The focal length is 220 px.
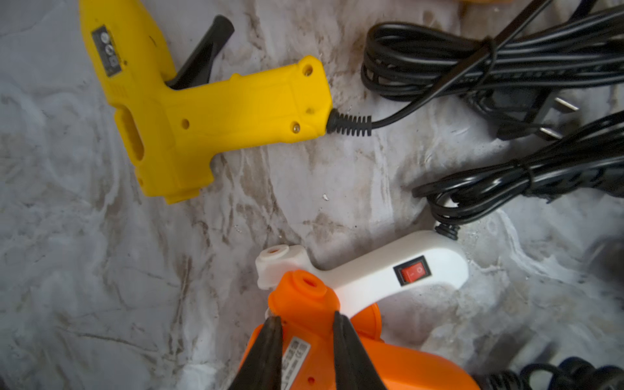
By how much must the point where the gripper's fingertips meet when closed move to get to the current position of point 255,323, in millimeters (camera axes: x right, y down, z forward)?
(-36, 27, 55)

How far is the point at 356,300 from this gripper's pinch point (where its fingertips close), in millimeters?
31

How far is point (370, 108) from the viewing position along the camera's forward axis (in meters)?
0.118

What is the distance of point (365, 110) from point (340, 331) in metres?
0.101

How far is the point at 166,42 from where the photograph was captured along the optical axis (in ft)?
0.417

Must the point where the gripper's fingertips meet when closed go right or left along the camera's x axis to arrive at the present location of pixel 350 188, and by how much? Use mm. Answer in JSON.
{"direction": "right", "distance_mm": 25}

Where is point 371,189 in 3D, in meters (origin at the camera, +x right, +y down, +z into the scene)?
(0.037, -0.007, 0.126)

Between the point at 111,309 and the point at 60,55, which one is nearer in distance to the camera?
the point at 60,55

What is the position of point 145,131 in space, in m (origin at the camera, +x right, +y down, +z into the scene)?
(-0.081, -0.034, 0.110)

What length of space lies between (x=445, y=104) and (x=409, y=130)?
0.068ft

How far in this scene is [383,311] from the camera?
137mm

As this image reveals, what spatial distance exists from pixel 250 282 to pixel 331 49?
0.458 feet

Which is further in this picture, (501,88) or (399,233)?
(399,233)

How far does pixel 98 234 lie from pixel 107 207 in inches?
0.84

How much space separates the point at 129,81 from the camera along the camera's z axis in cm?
10.6

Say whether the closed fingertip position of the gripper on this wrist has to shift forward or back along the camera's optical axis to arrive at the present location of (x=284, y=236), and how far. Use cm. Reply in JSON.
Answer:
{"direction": "forward", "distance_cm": 4.2}

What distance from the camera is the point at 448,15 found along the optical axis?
106 mm

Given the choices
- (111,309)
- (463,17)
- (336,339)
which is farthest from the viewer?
(111,309)

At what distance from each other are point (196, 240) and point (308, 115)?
107 mm

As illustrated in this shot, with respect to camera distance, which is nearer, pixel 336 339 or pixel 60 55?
pixel 336 339

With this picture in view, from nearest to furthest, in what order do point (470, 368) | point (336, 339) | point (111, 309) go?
point (336, 339)
point (470, 368)
point (111, 309)

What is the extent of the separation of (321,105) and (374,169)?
4.7 cm

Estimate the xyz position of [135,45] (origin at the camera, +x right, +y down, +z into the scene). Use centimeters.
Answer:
(-8.2, -7.0, 10.4)

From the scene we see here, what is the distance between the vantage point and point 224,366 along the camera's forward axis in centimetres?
16.0

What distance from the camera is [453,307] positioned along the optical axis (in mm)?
131

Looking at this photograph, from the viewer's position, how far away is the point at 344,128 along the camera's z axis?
0.104m

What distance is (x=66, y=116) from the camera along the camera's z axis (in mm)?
144
